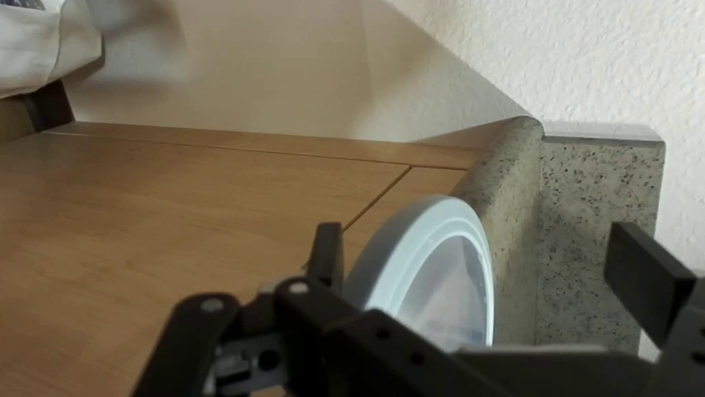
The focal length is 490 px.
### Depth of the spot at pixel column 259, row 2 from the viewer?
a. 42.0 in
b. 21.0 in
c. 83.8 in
b

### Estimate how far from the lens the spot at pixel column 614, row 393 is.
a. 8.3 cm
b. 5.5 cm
a

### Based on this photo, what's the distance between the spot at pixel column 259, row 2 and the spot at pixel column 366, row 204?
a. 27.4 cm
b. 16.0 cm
a

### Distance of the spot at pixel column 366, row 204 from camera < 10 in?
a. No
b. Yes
a

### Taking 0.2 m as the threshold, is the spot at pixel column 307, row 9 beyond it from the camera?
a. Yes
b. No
a

